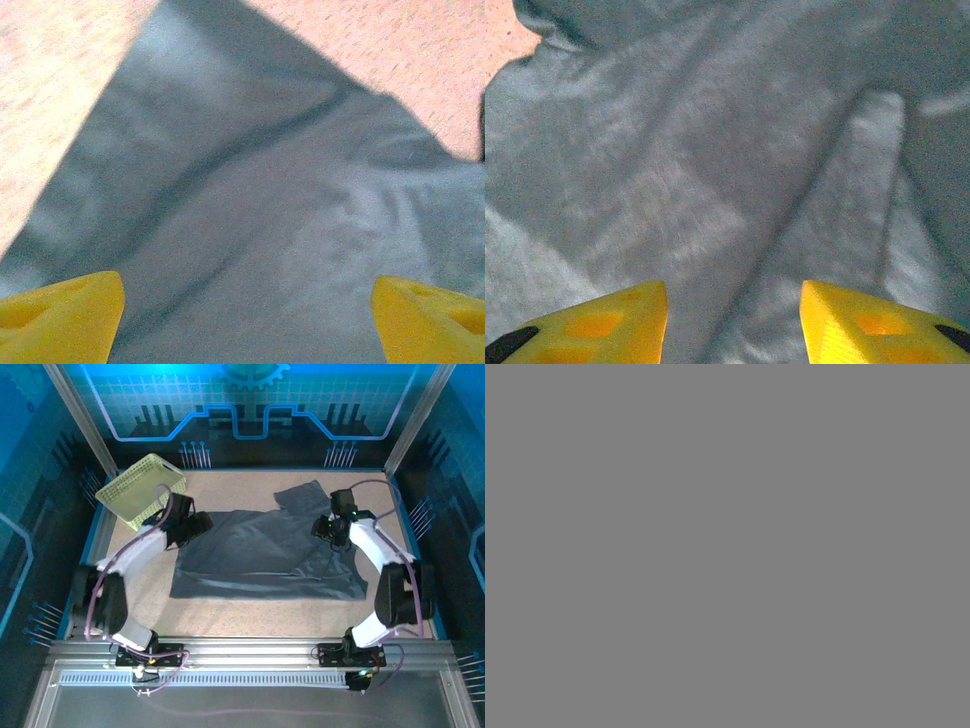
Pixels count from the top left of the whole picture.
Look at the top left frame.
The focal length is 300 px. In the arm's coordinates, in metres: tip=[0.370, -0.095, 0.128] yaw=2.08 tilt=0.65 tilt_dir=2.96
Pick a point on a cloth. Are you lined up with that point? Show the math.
Cloth: at (250, 204)
Spot straight below the gripper: (171, 234)
Offset right in the picture ≈ 0.058 m
Offset up in the picture ≈ 0.018 m
Picture right, in the arm's axes = (cos(yaw), sin(yaw)) = (cos(2.08), sin(2.08)) = (-0.487, 0.873)
Picture up, in the arm's axes = (-sin(yaw), cos(yaw)) = (-0.873, -0.487)
Move = offset right · picture right + offset up · picture up = 0.058 · (-0.487, 0.873) + 0.018 · (-0.873, -0.487) = (-0.044, 0.042) m
Target = tip + move = (0.370, -0.095) + (-0.044, 0.042) = (0.326, -0.053) m
Length of the move = √((-0.044)² + 0.042²) = 0.061 m
Lined up (within 0.02 m)? 0.061 ≥ 0.02, so no
